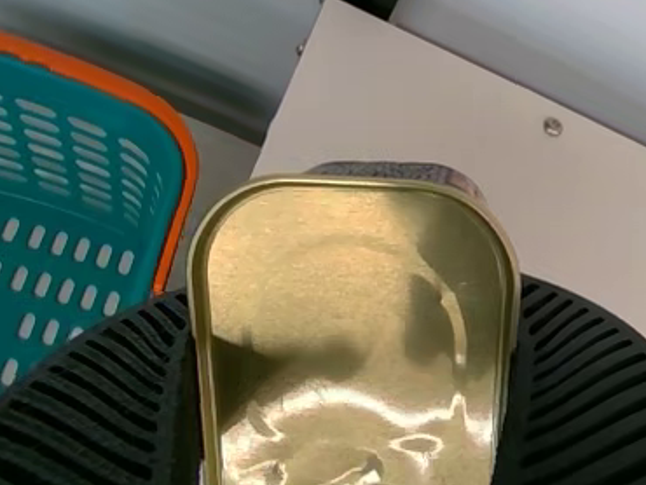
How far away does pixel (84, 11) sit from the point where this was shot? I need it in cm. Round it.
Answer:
63 centimetres.
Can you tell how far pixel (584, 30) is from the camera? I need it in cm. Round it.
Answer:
45 centimetres.
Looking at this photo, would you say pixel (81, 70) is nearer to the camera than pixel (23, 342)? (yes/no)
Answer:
Yes.
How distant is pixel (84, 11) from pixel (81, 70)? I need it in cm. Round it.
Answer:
22 centimetres.
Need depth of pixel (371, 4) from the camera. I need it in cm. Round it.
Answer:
45 centimetres.
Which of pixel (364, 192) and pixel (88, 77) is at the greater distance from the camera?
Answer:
Pixel (88, 77).
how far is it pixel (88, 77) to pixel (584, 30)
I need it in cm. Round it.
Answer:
32 centimetres.
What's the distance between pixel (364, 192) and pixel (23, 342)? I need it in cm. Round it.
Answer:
52 centimetres.
